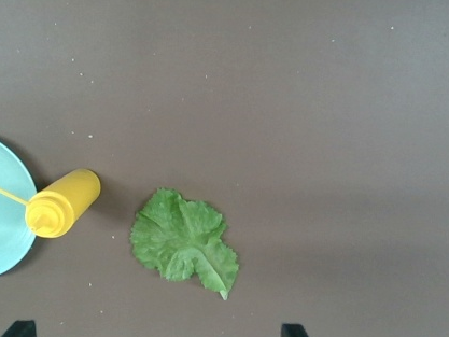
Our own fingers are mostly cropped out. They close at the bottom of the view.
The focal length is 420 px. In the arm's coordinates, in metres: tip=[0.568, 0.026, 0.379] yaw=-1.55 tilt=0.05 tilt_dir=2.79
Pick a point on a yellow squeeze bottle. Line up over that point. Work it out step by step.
Yellow squeeze bottle: pixel (52, 211)
Going straight down, the gripper lands at: (183, 181)
Offset right in the picture ≈ -0.121 m
Offset up in the picture ≈ -0.004 m
Picture right, in the arm's axes = (cos(yaw), sin(yaw)) = (cos(-1.55), sin(-1.55)) = (0.021, -1.000)
Picture up, in the arm's axes = (-sin(yaw), cos(yaw)) = (1.000, 0.021)
Move = offset right × picture right + offset up × picture up = -0.121 × (0.021, -1.000) + (-0.004) × (1.000, 0.021) = (-0.007, 0.121) m
New position = tip + move = (0.568, 0.026) + (-0.007, 0.121) = (0.561, 0.147) m
Distance to move = √((-0.007)² + 0.121²) = 0.121 m
Lined up before moving (within 0.02 m)? 0.121 ≥ 0.02, so no
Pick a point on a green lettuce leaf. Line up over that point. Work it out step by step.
Green lettuce leaf: pixel (177, 233)
Going straight down, the gripper lands at: (183, 181)
Offset right in the picture ≈ -0.009 m
Offset up in the picture ≈ -0.068 m
Picture right, in the arm's axes = (cos(yaw), sin(yaw)) = (cos(-1.55), sin(-1.55)) = (0.021, -1.000)
Picture up, in the arm's axes = (-sin(yaw), cos(yaw)) = (1.000, 0.021)
Move = offset right × picture right + offset up × picture up = -0.009 × (0.021, -1.000) + (-0.068) × (1.000, 0.021) = (-0.068, 0.008) m
New position = tip + move = (0.568, 0.026) + (-0.068, 0.008) = (0.500, 0.034) m
Distance to move = √((-0.068)² + 0.008²) = 0.068 m
Lined up before moving (within 0.02 m)? 0.068 ≥ 0.02, so no
